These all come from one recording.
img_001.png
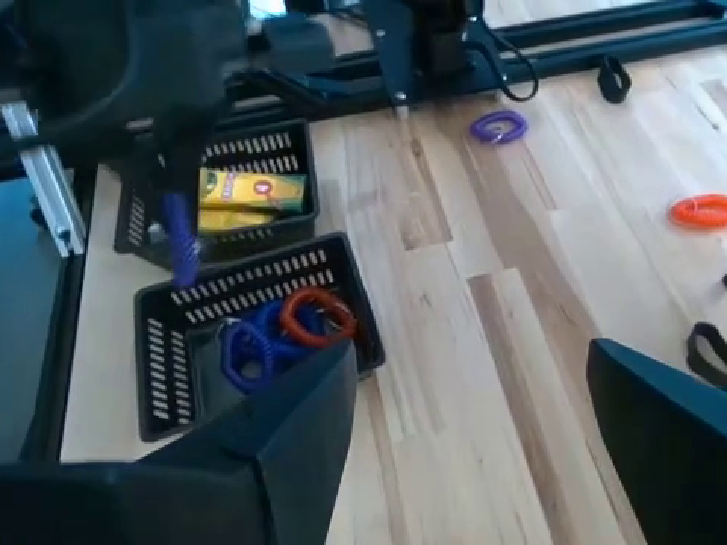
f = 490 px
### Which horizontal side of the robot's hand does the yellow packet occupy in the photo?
Left

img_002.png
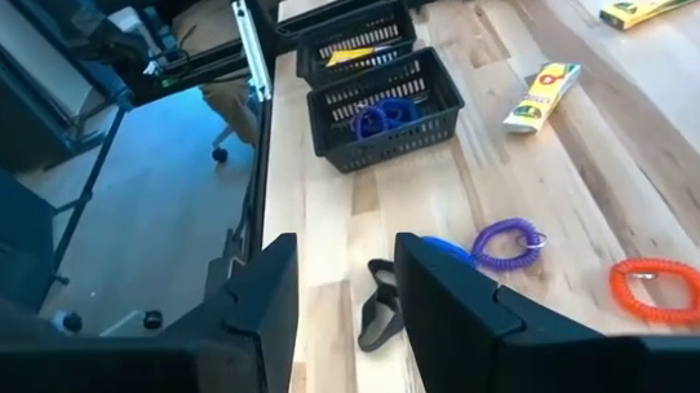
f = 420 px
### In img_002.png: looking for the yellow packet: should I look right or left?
Right

